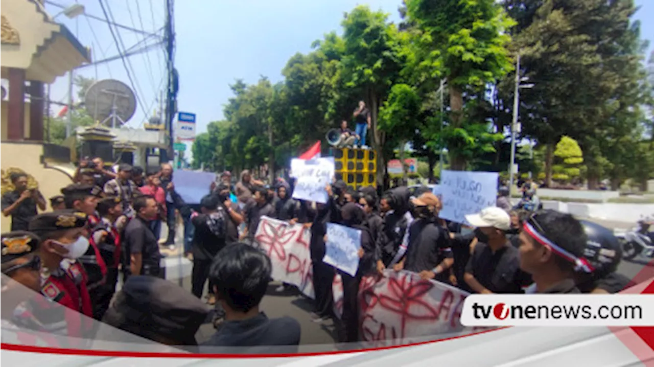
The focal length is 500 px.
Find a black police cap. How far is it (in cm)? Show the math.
Position in the image: (57, 221)
Endpoints: (29, 224), (86, 217)
Apparent size = √((86 − 29)² + (224 − 217)²) = 57 px
Physical size ≈ 26.3 cm
Depth = focal length × physical size / apparent size = 500 × 26.3 / 57 = 230.7 cm
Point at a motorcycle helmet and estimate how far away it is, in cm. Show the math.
Position in the image: (601, 249)
Endpoints: (593, 222), (607, 275)
Apparent size = √((607 − 593)² + (275 − 222)²) = 55 px
Physical size ≈ 25.7 cm
Depth = focal length × physical size / apparent size = 500 × 25.7 / 55 = 233.6 cm
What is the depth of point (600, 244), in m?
2.343
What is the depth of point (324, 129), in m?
2.873
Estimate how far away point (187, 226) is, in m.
3.104
